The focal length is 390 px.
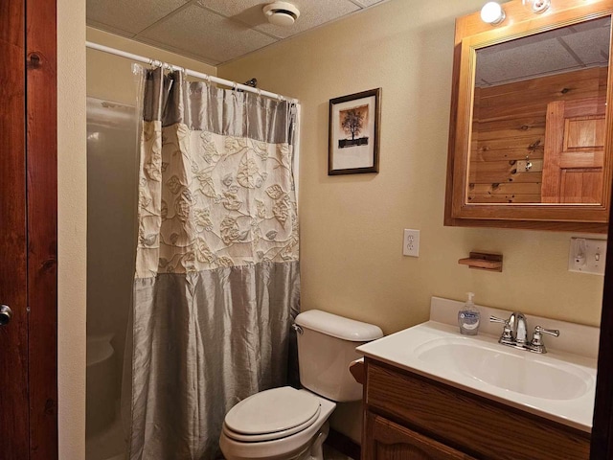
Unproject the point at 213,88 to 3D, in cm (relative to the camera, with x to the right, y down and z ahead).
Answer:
(-44, -67, 186)

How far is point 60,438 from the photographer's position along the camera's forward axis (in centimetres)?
132

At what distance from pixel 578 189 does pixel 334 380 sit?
128 cm

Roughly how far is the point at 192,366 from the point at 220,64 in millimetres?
1975

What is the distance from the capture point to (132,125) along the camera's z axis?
7.15 feet

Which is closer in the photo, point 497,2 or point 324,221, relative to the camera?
point 497,2

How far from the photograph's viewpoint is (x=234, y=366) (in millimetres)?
1993

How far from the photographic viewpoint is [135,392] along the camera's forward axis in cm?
167

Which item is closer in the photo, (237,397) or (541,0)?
(541,0)

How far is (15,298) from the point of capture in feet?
3.92

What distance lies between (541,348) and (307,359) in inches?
41.4

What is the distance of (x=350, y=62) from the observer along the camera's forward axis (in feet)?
6.50

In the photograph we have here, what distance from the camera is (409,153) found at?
1758 mm

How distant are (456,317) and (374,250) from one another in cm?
49

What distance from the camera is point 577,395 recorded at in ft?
3.78

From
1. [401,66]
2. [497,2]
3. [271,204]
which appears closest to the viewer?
[497,2]

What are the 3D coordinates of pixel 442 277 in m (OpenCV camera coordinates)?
(0.58, 0.20, 1.67)

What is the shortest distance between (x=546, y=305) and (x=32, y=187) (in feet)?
5.80

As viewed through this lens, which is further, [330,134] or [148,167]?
[330,134]

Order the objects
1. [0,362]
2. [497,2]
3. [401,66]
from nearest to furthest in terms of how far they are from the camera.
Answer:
[0,362], [497,2], [401,66]

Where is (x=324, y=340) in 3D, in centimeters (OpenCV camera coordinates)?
(9, 54, 190)

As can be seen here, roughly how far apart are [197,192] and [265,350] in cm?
92

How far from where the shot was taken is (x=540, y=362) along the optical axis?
1276 mm
